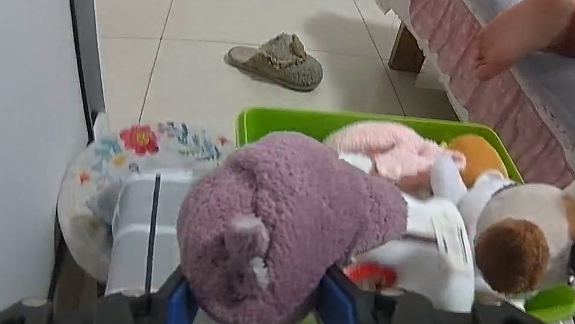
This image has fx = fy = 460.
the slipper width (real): 8in.
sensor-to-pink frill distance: 32in.
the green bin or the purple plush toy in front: The purple plush toy.
